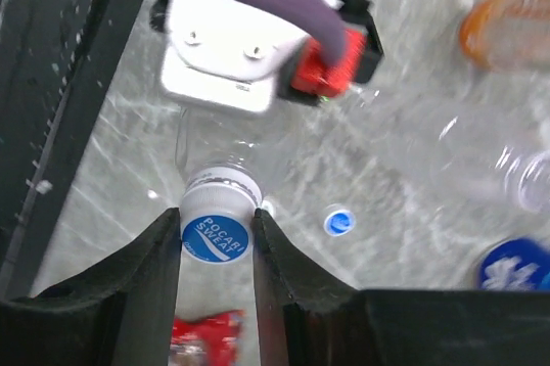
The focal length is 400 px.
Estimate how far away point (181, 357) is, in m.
0.421
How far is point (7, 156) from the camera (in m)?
0.365
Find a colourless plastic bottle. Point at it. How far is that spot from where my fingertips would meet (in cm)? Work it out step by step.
Where the fingertips would meet: pixel (216, 219), depth ≈ 14.9 cm
Colourless plastic bottle: pixel (460, 148), depth ≈ 23.5 cm
Forward = object depth - fingertip depth = 23.5 - 14.9 = 8.6 cm
Right of the fingertips ≈ 14.1 cm
Down from the fingertips ≈ -3.1 cm
Straight-line distance = sqrt(forward^2 + right^2 + down^2) = sqrt(8.6^2 + 14.1^2 + (-3.1)^2) = 16.8 cm
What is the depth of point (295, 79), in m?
0.123
